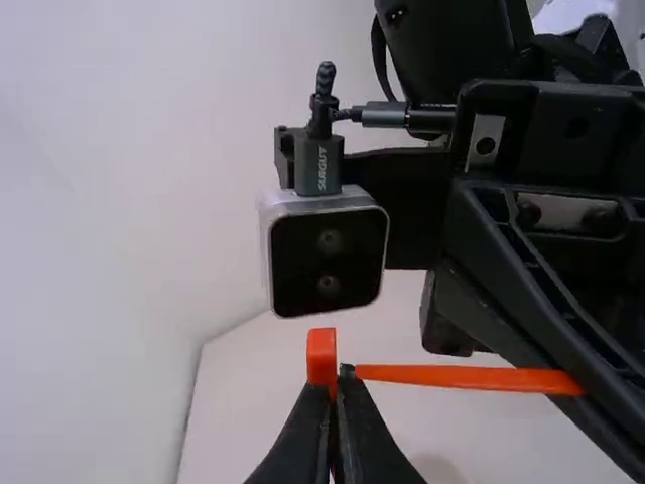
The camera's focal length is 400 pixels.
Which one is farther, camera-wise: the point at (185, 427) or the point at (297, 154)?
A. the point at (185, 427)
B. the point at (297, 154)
A
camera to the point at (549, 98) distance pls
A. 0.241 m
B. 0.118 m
B
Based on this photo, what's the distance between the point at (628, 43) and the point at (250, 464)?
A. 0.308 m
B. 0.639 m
B
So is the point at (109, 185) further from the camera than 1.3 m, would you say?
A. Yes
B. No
B
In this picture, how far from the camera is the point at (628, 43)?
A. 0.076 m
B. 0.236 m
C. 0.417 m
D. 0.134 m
B
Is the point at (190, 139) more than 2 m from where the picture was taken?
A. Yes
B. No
B
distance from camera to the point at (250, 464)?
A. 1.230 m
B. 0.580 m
B
